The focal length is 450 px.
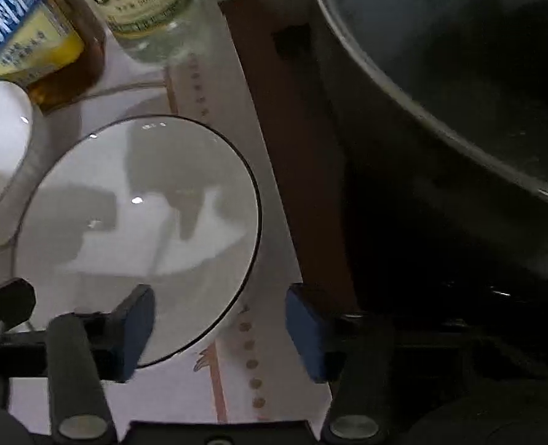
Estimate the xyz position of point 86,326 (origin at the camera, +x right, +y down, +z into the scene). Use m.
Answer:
(-0.038, 0.022, 0.087)

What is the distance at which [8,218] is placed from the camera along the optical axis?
0.20m

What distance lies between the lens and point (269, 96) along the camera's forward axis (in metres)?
0.25

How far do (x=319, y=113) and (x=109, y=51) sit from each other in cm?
16.6

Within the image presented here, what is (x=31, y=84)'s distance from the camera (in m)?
0.27

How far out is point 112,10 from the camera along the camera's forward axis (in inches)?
9.60

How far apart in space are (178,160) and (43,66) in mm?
155

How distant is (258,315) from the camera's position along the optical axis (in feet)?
0.66

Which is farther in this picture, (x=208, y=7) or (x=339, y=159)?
(x=208, y=7)

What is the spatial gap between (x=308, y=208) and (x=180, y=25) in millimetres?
147

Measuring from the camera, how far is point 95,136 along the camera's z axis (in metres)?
0.19

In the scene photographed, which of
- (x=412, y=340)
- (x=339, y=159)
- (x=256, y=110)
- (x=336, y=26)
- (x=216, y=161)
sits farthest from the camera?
(x=256, y=110)

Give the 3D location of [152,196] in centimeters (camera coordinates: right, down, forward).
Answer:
(-5.3, -1.1, 19.4)

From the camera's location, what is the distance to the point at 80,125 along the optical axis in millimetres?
282

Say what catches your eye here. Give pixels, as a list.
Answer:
- glass lid [533, 61]

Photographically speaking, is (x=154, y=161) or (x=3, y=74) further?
(x=3, y=74)

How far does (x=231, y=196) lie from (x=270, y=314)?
59 mm

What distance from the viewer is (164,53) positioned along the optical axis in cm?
27.9
